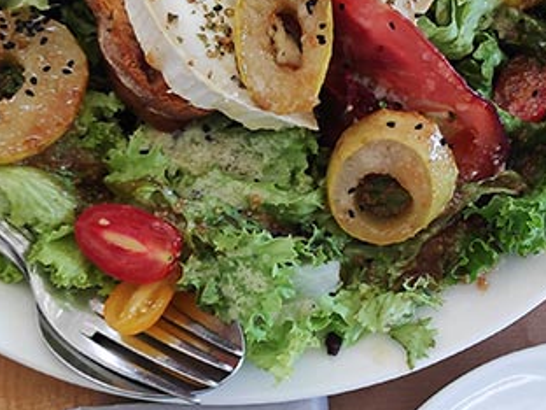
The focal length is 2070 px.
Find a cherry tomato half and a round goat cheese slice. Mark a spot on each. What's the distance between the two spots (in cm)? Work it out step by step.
Cherry tomato half: at (128, 242), depth ≈ 62.7 cm
Round goat cheese slice: at (195, 0), depth ≈ 64.0 cm
Difference across the image ≈ 7.7 cm
Depth difference = 64.0 − 62.7 = 1.3 cm
Straight-line distance = √(difference across the image² + depth difference²) = √(7.7² + 1.3²) = 7.8 cm
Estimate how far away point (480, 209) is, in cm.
64.7
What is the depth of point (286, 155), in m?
0.648
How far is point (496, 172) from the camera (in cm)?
65.5
